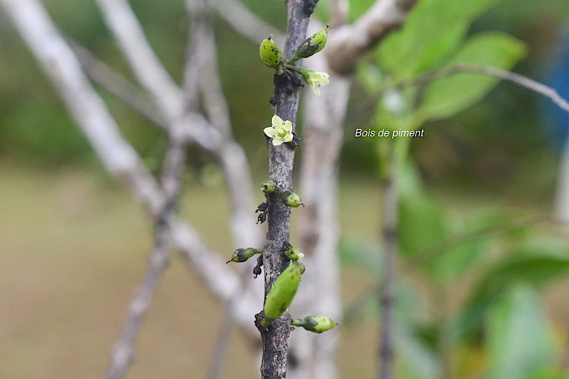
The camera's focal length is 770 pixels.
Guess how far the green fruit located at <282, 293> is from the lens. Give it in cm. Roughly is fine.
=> ~16 centimetres
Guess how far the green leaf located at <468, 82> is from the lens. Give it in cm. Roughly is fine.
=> ~32 centimetres
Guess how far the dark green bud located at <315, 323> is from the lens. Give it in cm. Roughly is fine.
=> ~17 centimetres
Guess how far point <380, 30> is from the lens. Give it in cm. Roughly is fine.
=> ~25 centimetres
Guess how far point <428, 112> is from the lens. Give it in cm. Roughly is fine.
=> ~33 centimetres
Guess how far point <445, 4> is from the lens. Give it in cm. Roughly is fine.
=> ~28 centimetres
